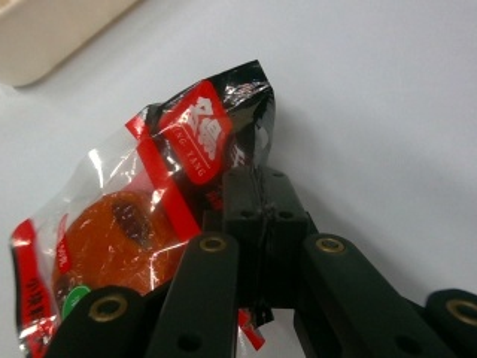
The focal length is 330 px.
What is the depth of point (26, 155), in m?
0.19
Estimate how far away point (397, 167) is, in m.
0.15
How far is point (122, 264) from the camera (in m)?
0.11
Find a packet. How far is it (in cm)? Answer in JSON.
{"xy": [105, 237], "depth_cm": 12.4}
